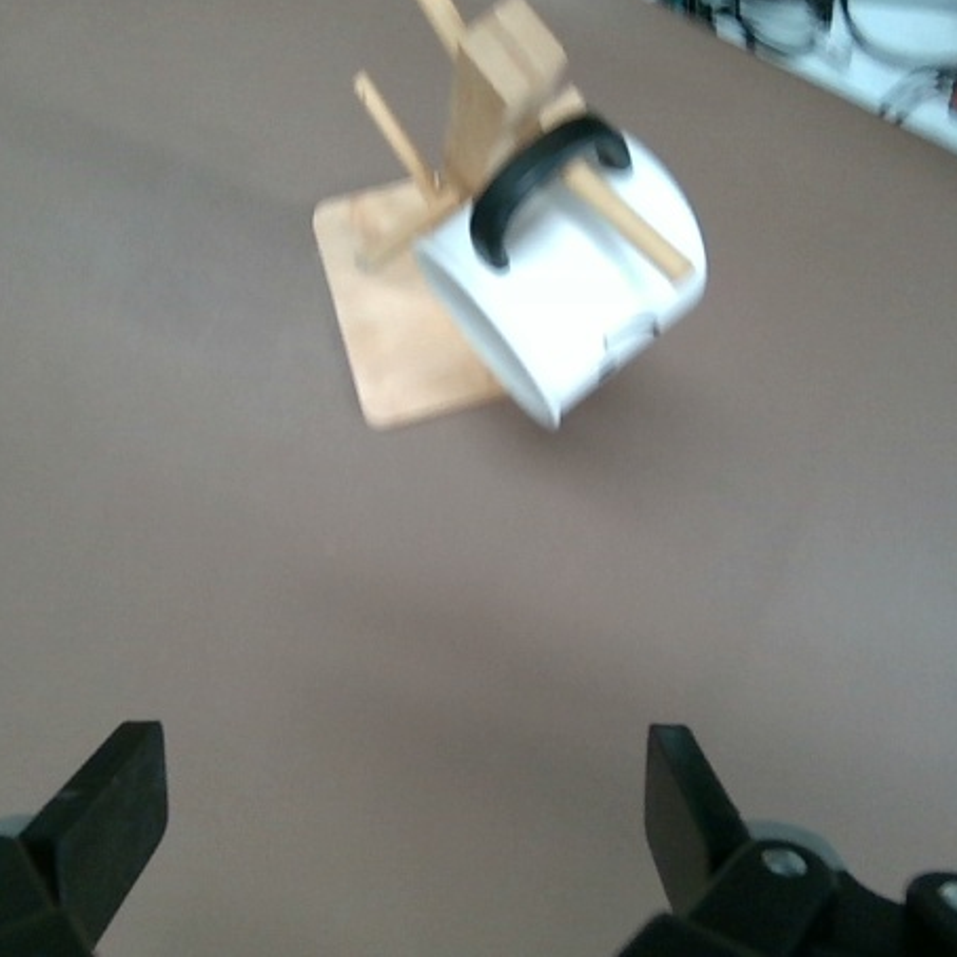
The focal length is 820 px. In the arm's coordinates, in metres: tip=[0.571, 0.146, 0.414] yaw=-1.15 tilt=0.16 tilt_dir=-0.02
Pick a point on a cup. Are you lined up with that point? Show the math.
Cup: at (589, 296)
Where the gripper would land: (405, 583)
Offset right in the image ≈ 0.069 m
Offset up in the image ≈ 0.129 m
Image right, in the arm's axes = (cos(yaw), sin(yaw)) = (cos(-1.15), sin(-1.15)) = (0.408, -0.913)
Image up, in the arm's axes = (-sin(yaw), cos(yaw)) = (0.913, 0.408)
Move = offset right × image right + offset up × image up = 0.069 × (0.408, -0.913) + 0.129 × (0.913, 0.408) = (0.146, -0.010) m
Target = tip + move = (0.571, 0.146) + (0.146, -0.010) = (0.717, 0.136) m
Distance to move = √(0.146² + (-0.010)²) = 0.146 m
Lined up (within 0.02 m)? 0.146 ≥ 0.02, so no
